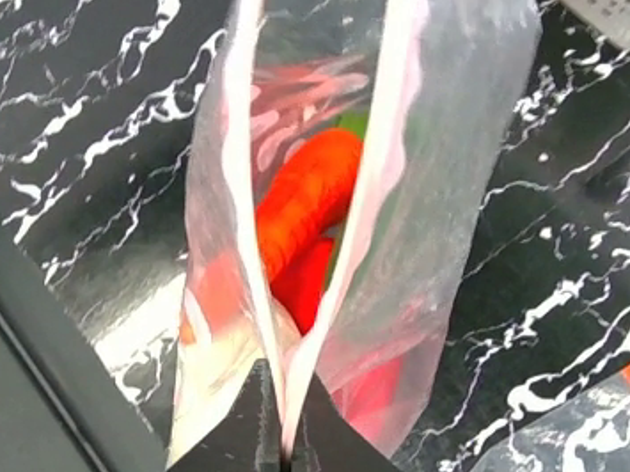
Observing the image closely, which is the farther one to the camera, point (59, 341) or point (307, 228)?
point (59, 341)

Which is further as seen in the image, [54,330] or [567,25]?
[567,25]

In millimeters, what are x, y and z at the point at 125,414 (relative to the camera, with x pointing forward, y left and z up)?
(399, 112, -105)

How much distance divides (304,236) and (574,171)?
0.221m

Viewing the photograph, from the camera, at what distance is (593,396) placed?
0.394 meters

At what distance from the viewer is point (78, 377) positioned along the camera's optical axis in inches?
16.01

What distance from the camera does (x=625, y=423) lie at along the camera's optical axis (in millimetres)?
390

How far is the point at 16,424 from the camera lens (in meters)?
0.395

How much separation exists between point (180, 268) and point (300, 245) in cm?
15.1

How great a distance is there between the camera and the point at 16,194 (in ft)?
1.446

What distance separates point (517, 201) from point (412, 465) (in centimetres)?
17.1

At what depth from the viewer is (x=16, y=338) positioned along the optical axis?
41.4 centimetres

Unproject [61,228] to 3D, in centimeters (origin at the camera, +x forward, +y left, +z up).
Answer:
(43.3, 16.0, 0.5)

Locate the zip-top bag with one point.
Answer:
(428, 100)

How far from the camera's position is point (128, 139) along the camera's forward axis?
45.0cm

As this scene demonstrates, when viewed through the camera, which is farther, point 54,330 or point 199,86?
point 199,86

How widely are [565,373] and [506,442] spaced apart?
0.053m

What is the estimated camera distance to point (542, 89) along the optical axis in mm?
453
